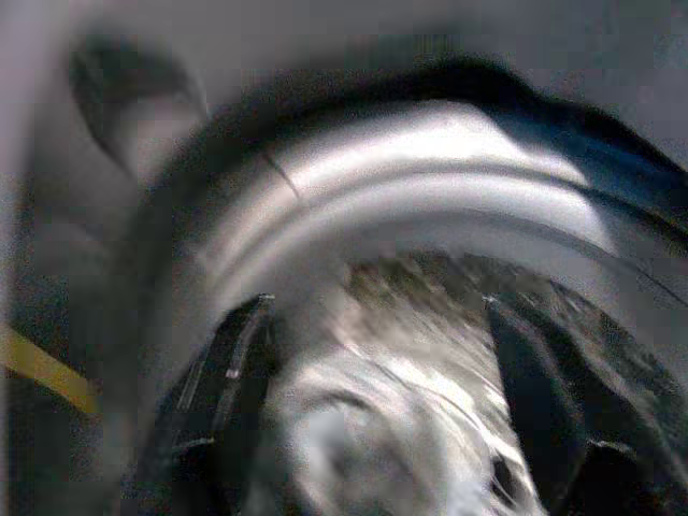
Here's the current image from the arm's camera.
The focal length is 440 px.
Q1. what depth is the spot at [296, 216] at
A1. 253 millimeters.

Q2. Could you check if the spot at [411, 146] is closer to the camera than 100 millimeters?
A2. No.

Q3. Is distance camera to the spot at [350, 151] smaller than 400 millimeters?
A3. Yes.

